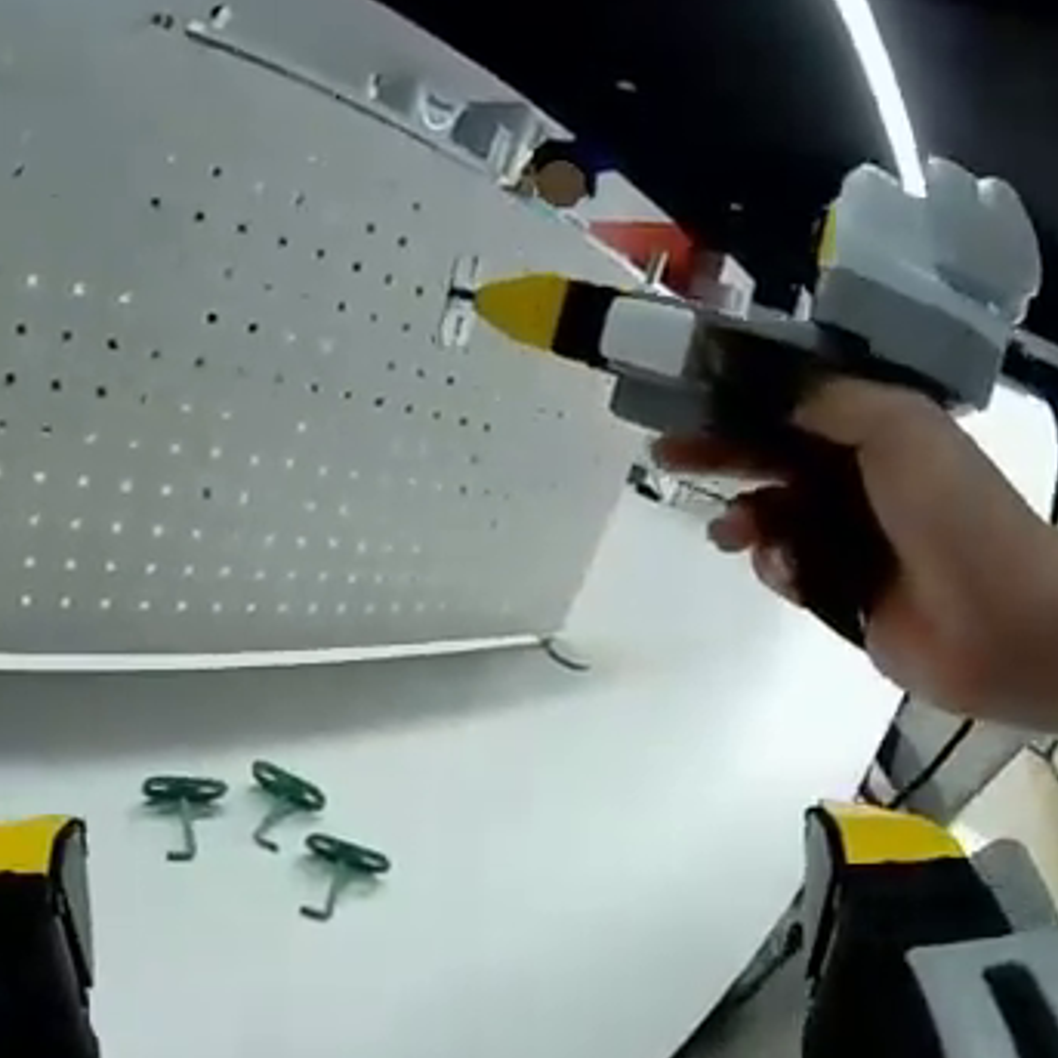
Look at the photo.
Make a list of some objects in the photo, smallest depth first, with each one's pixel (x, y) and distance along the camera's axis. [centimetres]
1. green hook: [347, 859], 29.3 cm
2. green hook: [186, 797], 29.6 cm
3. green hook: [288, 794], 32.8 cm

